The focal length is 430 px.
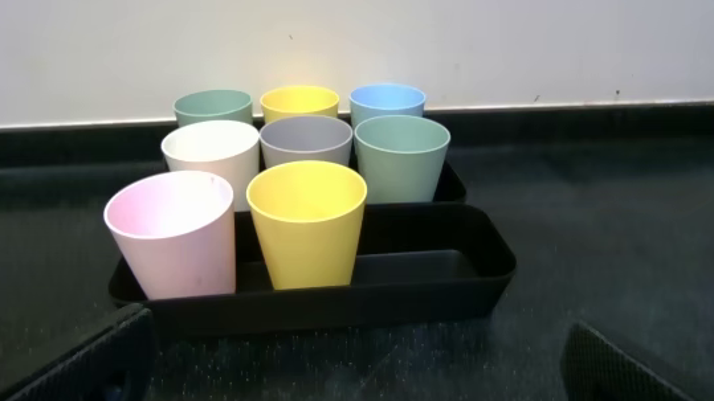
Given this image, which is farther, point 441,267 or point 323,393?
point 441,267

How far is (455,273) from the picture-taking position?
13.16 inches

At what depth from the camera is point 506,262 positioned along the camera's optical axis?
0.29 m

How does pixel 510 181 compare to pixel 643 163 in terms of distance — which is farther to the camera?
pixel 643 163

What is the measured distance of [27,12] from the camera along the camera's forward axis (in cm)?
38.9

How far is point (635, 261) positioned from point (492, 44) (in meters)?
0.26

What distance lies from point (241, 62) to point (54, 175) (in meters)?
0.23

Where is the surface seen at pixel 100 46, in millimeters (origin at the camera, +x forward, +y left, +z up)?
(411, 254, 152)

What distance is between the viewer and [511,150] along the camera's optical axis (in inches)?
20.74

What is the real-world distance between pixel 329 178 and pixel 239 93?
180 mm

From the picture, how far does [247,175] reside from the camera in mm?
341

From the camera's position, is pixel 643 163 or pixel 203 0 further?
pixel 643 163

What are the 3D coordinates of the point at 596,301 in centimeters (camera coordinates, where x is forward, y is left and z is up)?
(31.6, -17.3, -7.3)

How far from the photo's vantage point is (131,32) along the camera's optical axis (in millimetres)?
409

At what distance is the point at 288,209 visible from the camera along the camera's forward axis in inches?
11.68

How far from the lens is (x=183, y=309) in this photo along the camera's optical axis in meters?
0.26

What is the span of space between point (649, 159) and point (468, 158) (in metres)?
0.22

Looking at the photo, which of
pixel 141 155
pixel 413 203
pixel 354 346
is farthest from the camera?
pixel 141 155

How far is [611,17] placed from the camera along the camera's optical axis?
48.1 cm

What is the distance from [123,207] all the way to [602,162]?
1.652 ft

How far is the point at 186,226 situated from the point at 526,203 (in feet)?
1.03

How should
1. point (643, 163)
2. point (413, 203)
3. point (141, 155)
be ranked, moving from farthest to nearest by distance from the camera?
point (643, 163) > point (141, 155) > point (413, 203)

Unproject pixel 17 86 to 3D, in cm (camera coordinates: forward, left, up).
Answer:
(41.8, 34.5, 11.6)
